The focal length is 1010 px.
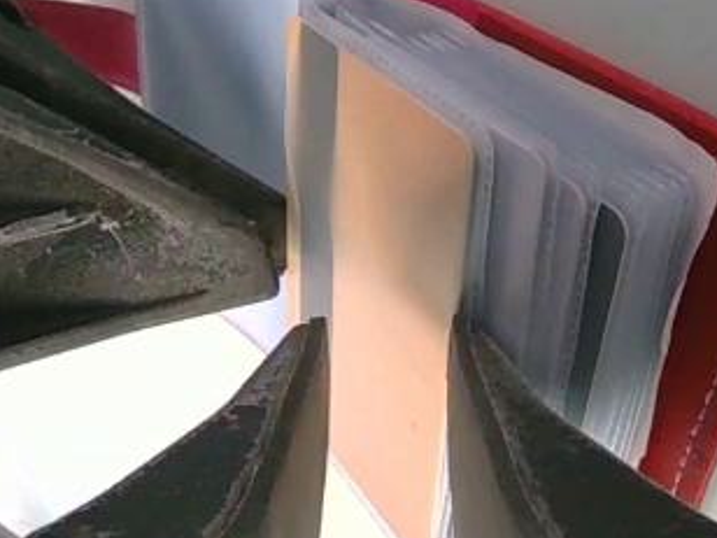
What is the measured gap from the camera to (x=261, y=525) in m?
0.079

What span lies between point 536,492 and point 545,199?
0.050 m

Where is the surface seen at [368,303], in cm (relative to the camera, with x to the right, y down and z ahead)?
(0.2, 0.6, 16.8)

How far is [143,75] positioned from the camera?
0.751 feet

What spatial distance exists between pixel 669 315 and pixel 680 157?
0.070 ft

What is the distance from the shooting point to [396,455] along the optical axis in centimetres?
17.7

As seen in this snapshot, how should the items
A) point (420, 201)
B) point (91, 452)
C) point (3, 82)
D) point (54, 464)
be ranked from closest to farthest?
point (420, 201)
point (3, 82)
point (91, 452)
point (54, 464)

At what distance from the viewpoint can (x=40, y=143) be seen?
0.176 m

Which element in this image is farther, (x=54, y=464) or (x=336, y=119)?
(x=54, y=464)

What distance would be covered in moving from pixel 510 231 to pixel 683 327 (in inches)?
1.07

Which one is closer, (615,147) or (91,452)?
(615,147)

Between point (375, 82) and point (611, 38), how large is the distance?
0.113 feet

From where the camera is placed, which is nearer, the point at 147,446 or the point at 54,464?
the point at 147,446

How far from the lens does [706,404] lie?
0.137 metres

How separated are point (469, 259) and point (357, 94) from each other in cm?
3.2

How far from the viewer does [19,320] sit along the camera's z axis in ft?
0.628

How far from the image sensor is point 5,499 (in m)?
0.606

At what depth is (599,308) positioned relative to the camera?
12.8 centimetres

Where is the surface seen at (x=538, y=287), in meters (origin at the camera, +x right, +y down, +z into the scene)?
(0.024, 0.002, 0.133)

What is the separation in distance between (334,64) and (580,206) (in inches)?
2.01

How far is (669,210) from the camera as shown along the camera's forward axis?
0.391ft

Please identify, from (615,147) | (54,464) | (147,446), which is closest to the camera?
(615,147)

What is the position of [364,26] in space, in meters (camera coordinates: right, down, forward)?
(0.001, -0.037, 0.151)
